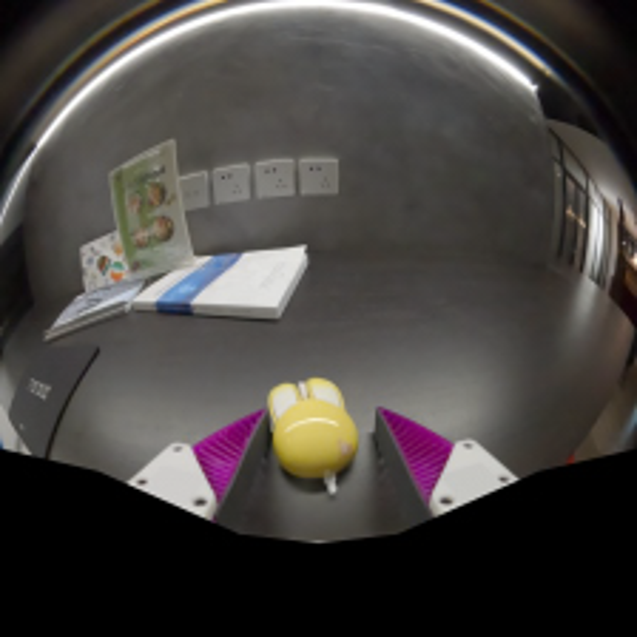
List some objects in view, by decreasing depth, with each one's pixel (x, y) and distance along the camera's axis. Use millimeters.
- white wall socket: [317, 177]; 507 mm
- white wall socket: [277, 177]; 499 mm
- white wall socket: [231, 183]; 491 mm
- white wall socket: [194, 186]; 479 mm
- white book: [243, 285]; 387 mm
- yellow toy: [314, 436]; 135 mm

